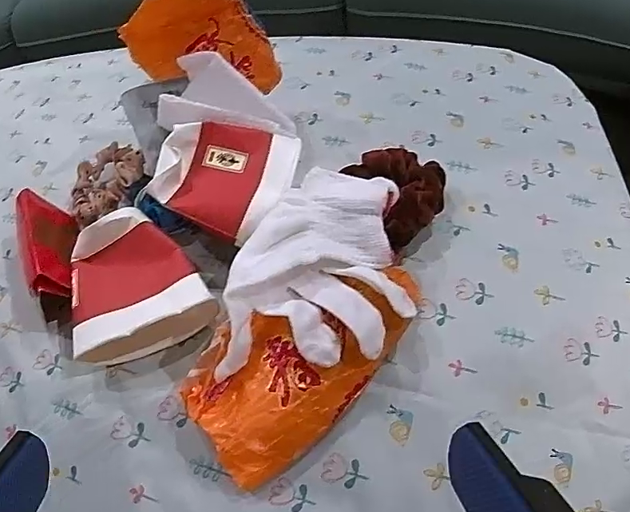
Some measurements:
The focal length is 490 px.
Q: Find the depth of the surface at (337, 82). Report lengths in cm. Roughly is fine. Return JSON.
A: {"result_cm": 43}
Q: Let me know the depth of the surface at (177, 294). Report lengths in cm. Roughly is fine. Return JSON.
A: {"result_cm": 27}
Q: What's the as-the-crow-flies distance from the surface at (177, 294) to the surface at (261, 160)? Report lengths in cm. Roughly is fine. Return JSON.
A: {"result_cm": 10}
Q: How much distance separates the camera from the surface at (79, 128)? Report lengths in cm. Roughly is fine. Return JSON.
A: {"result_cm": 42}
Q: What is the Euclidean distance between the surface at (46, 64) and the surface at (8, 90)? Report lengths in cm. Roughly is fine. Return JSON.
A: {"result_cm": 6}
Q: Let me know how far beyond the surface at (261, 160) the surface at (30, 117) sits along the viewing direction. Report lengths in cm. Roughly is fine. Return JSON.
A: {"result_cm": 13}
